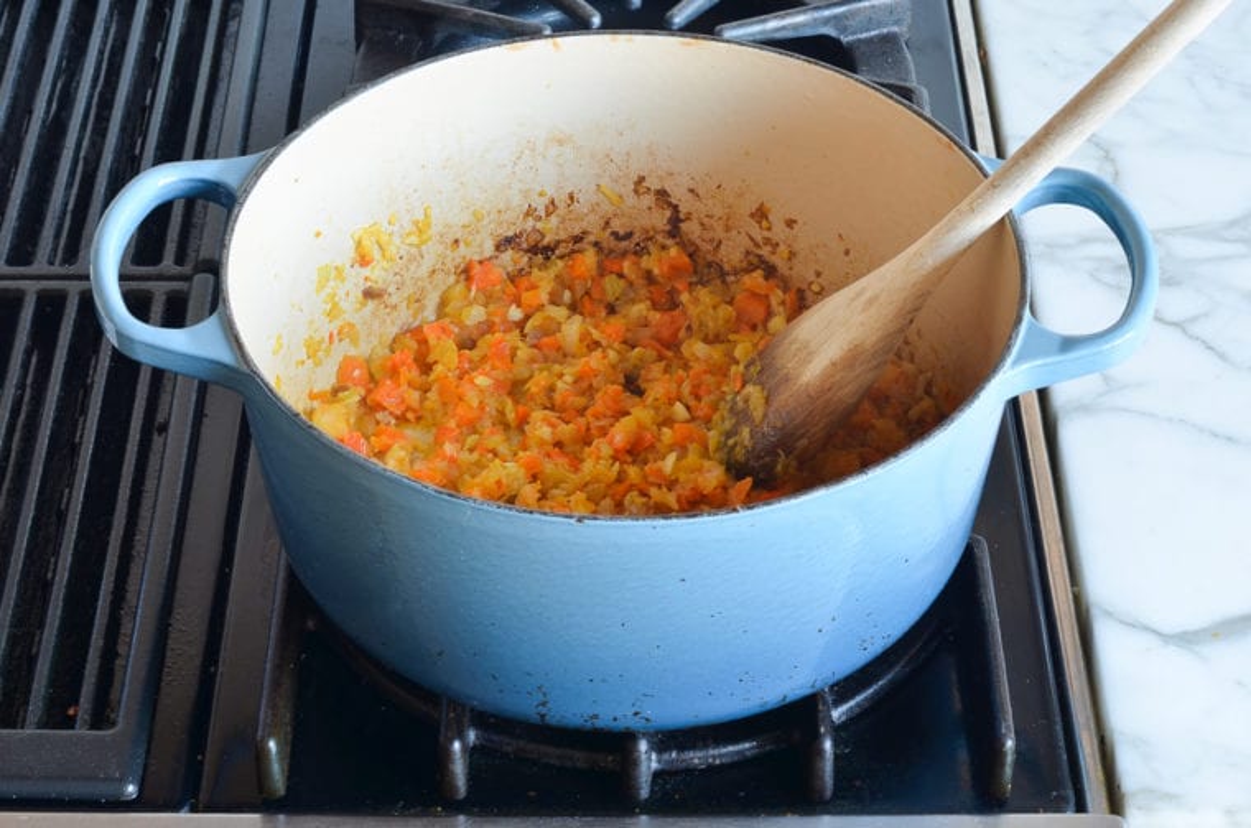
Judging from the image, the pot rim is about 25.2cm long.
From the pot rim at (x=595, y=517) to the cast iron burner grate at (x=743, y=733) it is 14.5cm.
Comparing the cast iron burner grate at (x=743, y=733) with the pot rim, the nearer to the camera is the pot rim.
